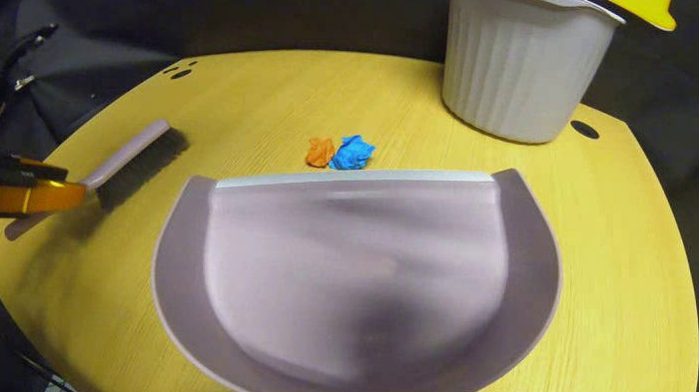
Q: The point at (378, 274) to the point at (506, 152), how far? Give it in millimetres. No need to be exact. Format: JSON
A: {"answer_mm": 309}
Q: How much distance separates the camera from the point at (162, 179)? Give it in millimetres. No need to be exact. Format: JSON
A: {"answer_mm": 381}
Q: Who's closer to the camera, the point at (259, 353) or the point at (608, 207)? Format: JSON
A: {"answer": "point at (259, 353)"}
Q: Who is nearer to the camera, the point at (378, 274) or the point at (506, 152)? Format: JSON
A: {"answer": "point at (378, 274)"}
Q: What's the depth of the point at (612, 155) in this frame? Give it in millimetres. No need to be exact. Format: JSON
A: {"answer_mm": 388}
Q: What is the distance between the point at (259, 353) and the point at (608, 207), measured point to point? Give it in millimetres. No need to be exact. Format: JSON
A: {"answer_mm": 419}
